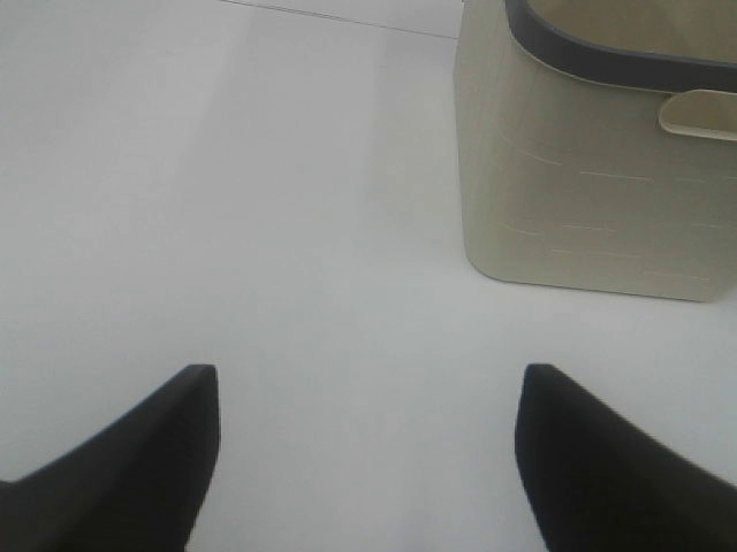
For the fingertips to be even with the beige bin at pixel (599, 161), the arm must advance 9.6 inches.
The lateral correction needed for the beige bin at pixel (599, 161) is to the right.
